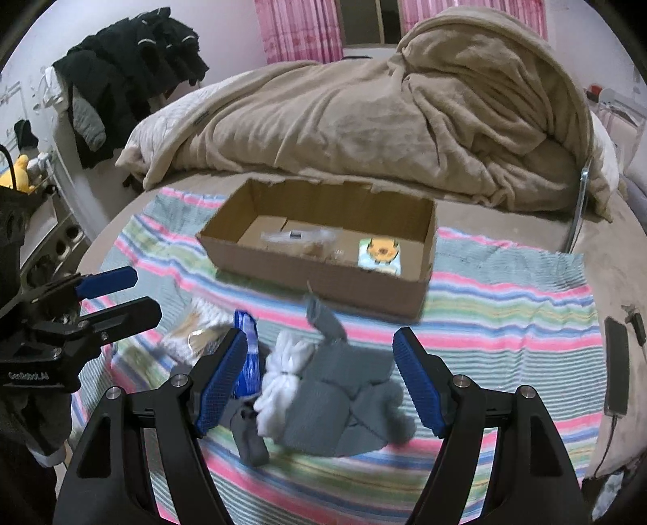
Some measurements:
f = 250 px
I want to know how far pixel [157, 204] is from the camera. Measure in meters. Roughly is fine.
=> The camera depth at pixel [157, 204] is 0.41 m.
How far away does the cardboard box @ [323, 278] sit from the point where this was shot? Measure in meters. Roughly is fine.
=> The cardboard box @ [323, 278] is at a depth of 0.23 m.
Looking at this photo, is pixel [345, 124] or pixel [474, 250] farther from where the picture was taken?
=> From the camera's viewpoint, the farther of pixel [345, 124] and pixel [474, 250] is pixel [345, 124].
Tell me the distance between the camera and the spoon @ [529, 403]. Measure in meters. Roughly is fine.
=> No spoon in view, so I can't say.
